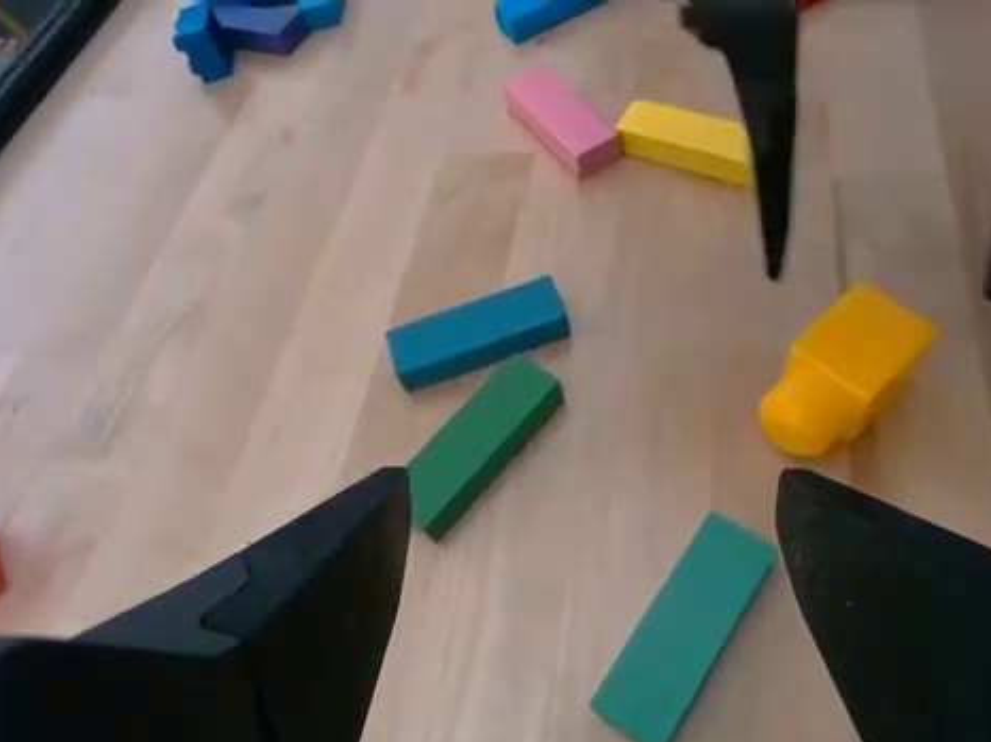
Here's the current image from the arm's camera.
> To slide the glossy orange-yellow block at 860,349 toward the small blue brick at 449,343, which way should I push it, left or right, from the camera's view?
Left.
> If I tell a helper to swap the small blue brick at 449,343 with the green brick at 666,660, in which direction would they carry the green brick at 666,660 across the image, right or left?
Left.
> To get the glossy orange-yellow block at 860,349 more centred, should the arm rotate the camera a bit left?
No.
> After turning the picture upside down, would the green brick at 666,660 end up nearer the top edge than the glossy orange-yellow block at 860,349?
Yes.
